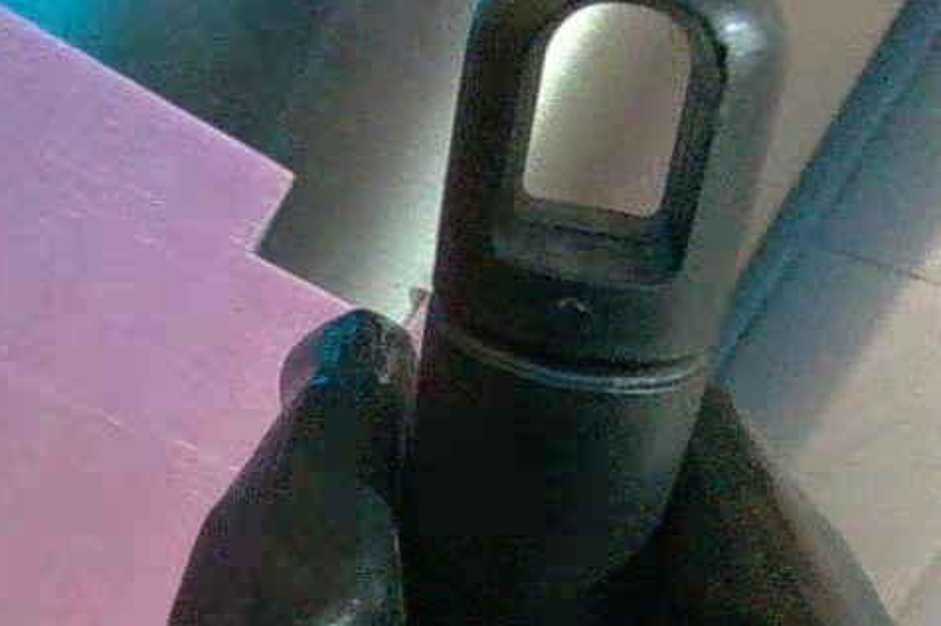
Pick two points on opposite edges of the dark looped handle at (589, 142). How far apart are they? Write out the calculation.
Actual span ≈ 2.2 cm
Opposite edges: (457, 122), (758, 168)
Span in pixels = √((758 − 457)² + (168 − 122)²) = 304 px
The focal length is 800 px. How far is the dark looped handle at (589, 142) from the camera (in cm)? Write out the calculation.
Depth = focal length × actual span / span in pixels = 800 × 2.2 / 304 = 5.8 cm
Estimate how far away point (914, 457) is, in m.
0.37
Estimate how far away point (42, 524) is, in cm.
29.8
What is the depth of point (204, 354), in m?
0.29
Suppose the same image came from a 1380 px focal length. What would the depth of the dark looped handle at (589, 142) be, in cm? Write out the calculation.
Depth = focal length × actual span / span in pixels = 1380 × 2.2 / 304 = 10.0 cm
